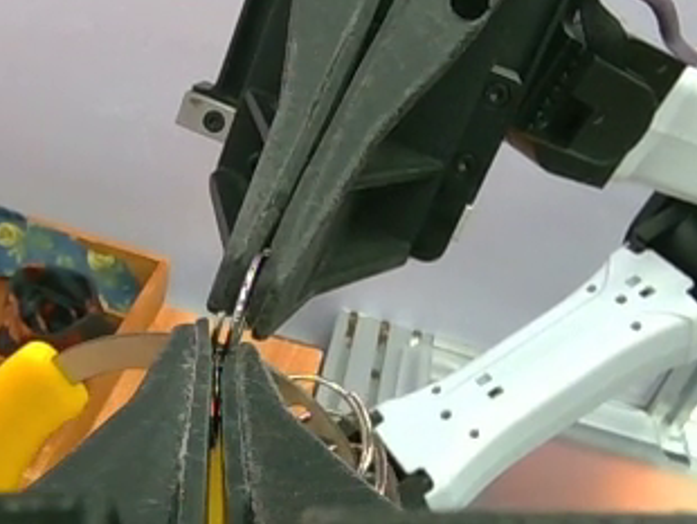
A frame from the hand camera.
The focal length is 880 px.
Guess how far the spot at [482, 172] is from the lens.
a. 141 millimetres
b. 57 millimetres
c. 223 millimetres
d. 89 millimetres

c

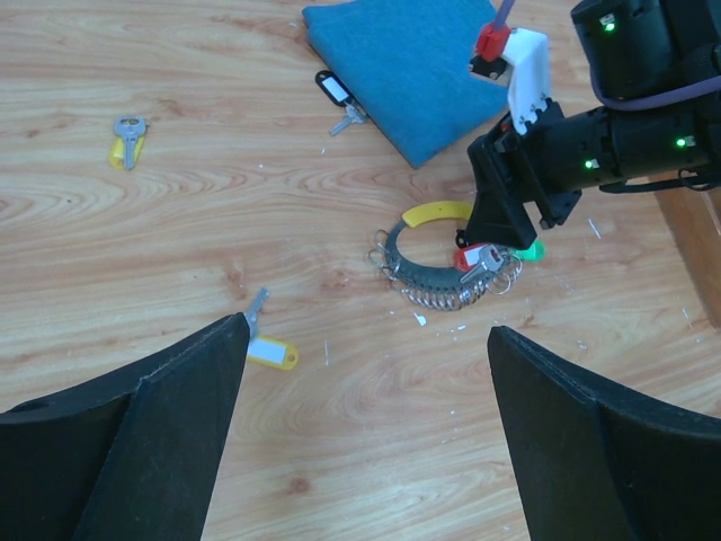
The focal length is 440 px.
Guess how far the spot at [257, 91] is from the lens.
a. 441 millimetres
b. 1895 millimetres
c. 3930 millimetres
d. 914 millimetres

a

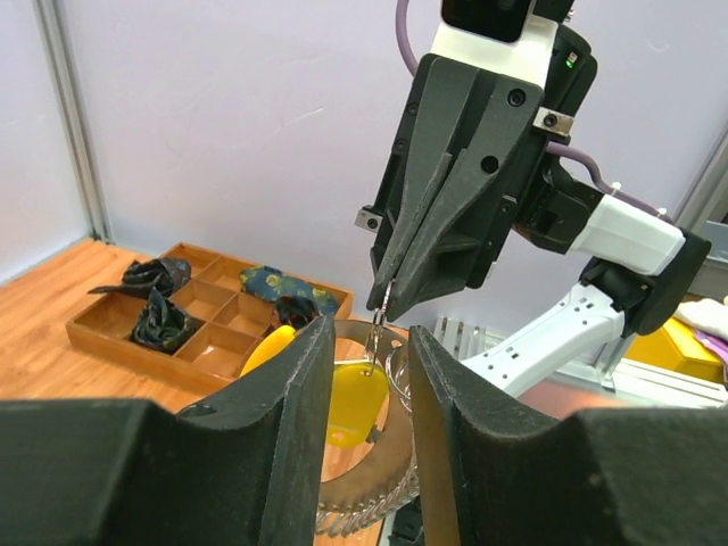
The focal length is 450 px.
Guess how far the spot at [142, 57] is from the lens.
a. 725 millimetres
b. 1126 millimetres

a

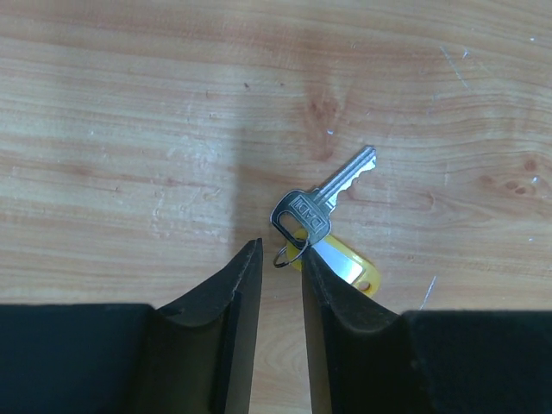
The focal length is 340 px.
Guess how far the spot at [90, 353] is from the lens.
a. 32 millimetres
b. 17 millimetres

a

